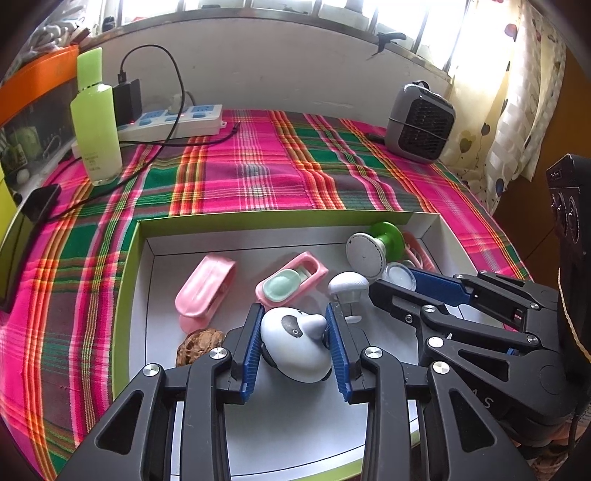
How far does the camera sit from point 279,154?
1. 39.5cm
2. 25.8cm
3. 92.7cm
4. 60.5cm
2.
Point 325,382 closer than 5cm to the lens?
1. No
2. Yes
1.
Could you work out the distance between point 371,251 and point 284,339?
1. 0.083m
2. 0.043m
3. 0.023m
1.
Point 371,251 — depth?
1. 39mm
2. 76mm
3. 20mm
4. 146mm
4.
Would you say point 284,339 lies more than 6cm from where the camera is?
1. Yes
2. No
1.
